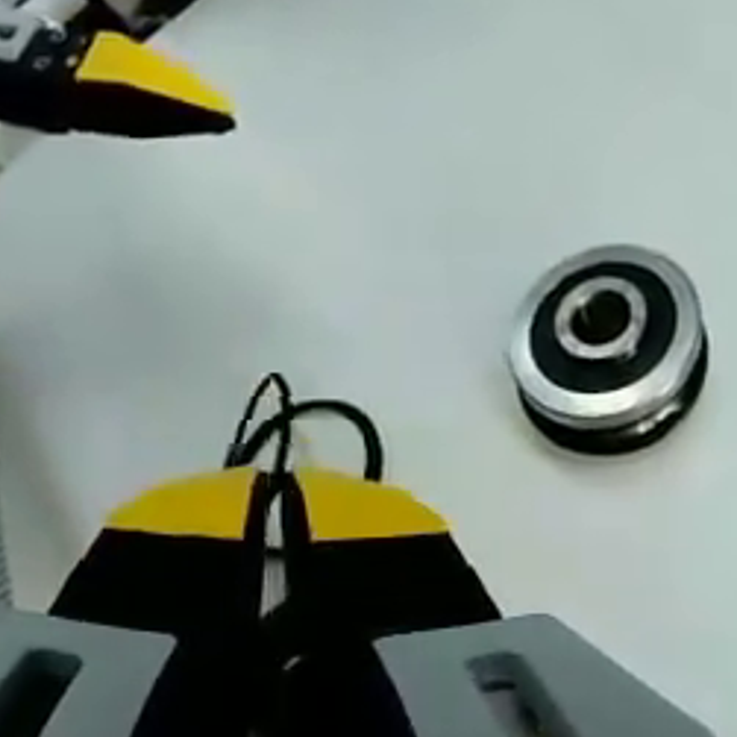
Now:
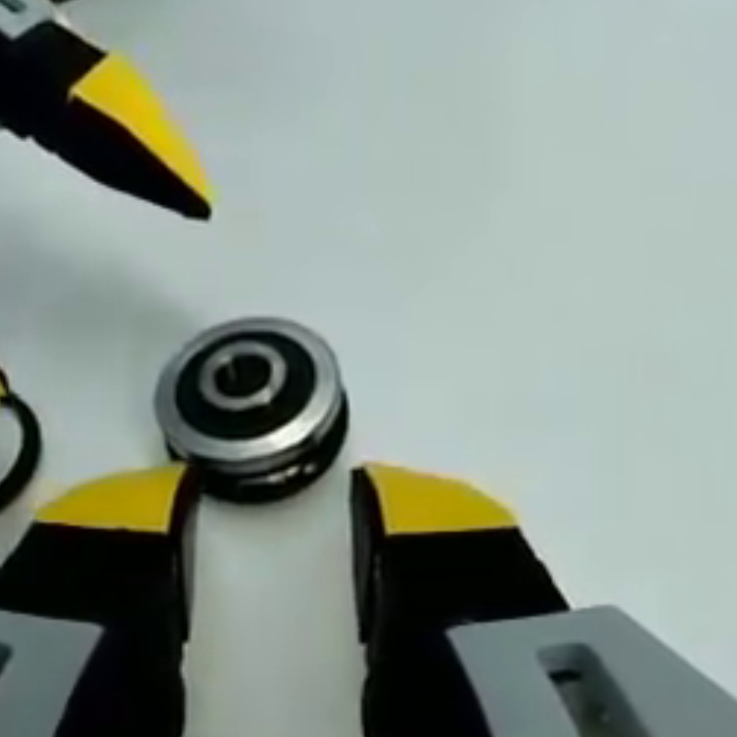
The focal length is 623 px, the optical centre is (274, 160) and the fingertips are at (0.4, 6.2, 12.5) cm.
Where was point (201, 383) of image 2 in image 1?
[558, 332]
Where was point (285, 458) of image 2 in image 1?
[666, 398]
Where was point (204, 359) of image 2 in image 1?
[556, 305]
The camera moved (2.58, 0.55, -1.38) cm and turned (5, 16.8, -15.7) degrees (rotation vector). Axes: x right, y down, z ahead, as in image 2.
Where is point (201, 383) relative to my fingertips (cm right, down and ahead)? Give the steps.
Match in image 1: (558, 332)
Lens distortion: too large to triangulate
Estimated depth ≈ 13.2 cm
Right of the camera ≈ -1.6 cm
Down from the camera ≈ 5.0 cm
From the fingertips = (right, down, depth) − fingertips = (-1.6, 5.0, 13.2) − (0.4, 6.2, 12.5) = (-2.0, -1.2, 0.7) cm
Would closing now pinch that exact spot? maybe
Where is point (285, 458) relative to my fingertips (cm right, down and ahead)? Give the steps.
Match in image 1: (666, 398)
Lens distortion: too large to triangulate
Estimated depth ≈ 11.7 cm
Right of the camera ≈ 0.2 cm
Down from the camera ≈ 6.1 cm
From the fingertips = (right, down, depth) − fingertips = (0.2, 6.1, 11.7) − (0.4, 6.2, 12.5) = (-0.2, -0.1, -0.8) cm
Would closing now pinch that exact spot? yes
